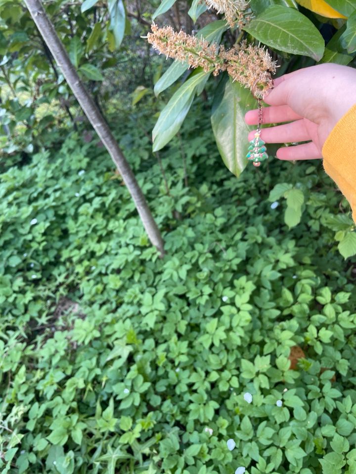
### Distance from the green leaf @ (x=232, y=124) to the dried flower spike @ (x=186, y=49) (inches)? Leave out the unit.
4

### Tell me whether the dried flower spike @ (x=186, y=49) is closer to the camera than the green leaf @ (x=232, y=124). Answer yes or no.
yes

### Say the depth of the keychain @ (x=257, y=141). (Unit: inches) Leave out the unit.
18

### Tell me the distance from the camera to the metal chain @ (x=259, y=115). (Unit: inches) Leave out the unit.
18

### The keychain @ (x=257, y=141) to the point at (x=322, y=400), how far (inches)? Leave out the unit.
13

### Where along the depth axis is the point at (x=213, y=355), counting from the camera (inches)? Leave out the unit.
25

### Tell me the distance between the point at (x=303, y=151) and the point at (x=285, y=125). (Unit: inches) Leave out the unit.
2

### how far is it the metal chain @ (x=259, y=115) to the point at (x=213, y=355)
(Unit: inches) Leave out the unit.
14

